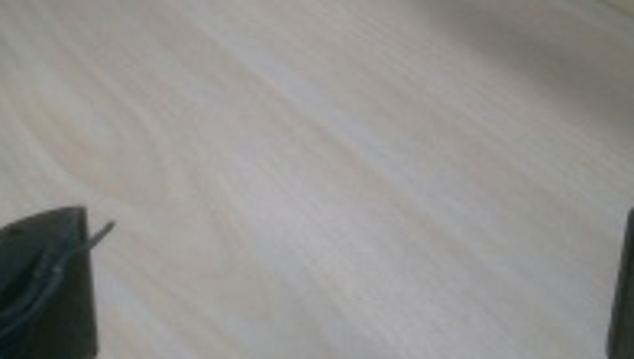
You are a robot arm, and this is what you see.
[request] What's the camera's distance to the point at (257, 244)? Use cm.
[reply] 17.4 centimeters
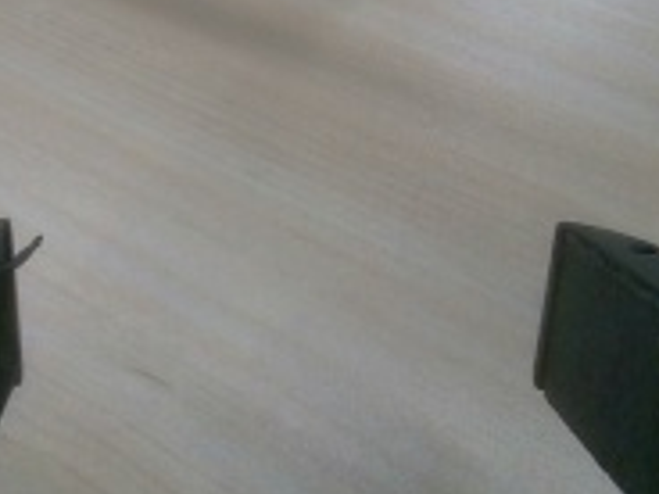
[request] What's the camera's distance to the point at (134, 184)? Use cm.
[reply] 15.5 centimeters
